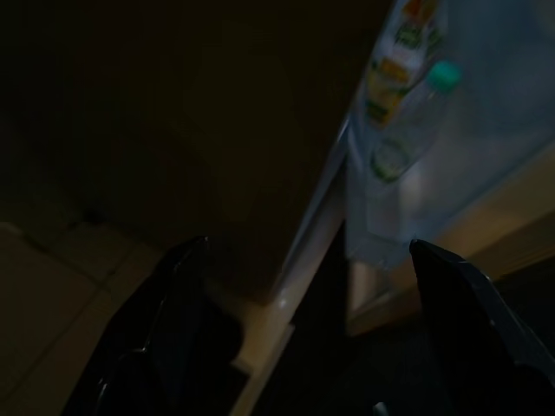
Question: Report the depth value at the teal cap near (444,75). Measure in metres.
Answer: 0.291 m.

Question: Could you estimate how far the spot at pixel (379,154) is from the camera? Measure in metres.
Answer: 0.404 m.

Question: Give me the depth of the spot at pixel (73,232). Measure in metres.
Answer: 0.775 m.

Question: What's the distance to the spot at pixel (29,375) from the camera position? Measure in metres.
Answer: 0.628 m.

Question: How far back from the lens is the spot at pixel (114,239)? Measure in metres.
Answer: 0.769 m.

